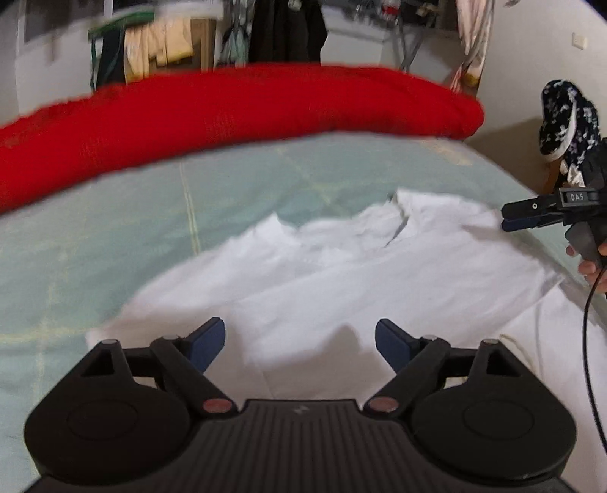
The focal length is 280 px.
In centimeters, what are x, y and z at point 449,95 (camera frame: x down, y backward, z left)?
(-46.3, -62.7, -42.4)

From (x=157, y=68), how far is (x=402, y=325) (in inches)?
61.40

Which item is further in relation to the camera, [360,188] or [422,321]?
[360,188]

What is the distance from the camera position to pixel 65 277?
7.99 inches

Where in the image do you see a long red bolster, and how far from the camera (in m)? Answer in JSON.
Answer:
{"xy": [228, 110], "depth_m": 0.392}

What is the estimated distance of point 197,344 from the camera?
0.113m

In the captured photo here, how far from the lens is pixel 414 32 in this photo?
158.9 cm

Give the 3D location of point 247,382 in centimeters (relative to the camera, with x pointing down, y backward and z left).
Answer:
(7.2, -15.2, 3.1)

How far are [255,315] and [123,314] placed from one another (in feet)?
0.325

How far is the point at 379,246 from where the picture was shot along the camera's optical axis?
25.8cm

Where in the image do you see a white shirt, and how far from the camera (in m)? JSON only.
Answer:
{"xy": [342, 273], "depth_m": 0.228}

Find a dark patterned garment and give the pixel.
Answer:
(565, 121)

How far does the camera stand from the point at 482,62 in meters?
1.164

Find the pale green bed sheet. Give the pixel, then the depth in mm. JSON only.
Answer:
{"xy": [114, 235], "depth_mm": 254}

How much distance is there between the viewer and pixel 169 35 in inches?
38.05

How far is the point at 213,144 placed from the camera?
40.4 centimetres

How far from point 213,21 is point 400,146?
1.411m

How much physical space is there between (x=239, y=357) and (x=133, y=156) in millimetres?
353

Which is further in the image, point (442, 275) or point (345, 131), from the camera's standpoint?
point (345, 131)

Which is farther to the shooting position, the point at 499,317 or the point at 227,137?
the point at 227,137

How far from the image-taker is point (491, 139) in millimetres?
1346
